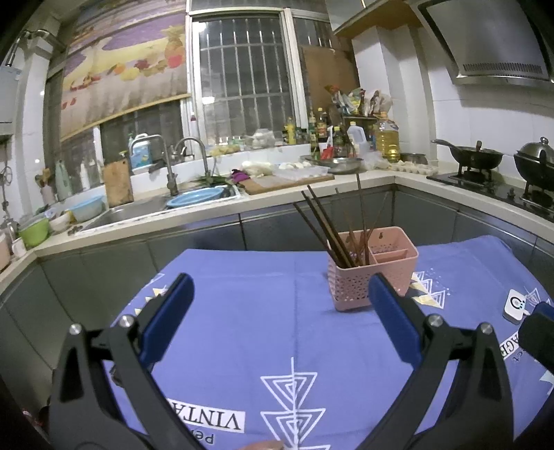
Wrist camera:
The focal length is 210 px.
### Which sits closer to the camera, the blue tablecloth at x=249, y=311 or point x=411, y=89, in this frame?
The blue tablecloth at x=249, y=311

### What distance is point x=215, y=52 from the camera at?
1.154 metres

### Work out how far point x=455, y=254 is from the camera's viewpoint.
0.448 metres

